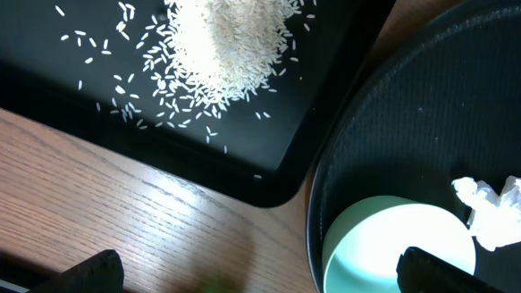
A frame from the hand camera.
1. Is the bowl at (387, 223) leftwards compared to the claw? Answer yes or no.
no
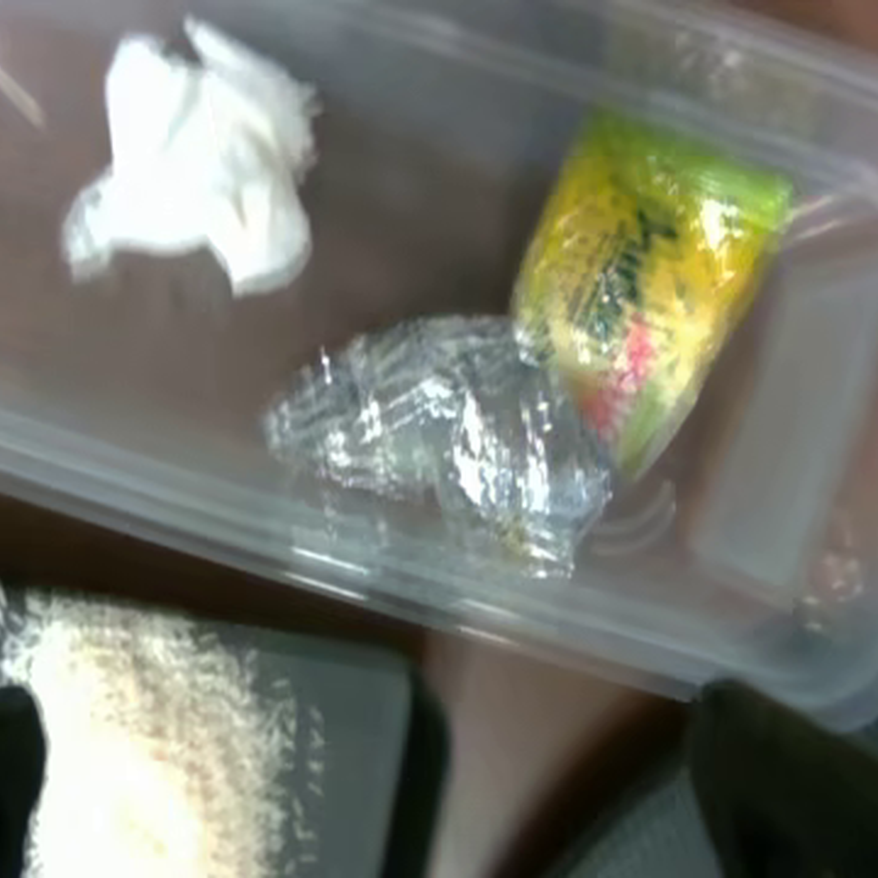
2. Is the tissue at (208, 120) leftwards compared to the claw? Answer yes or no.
yes
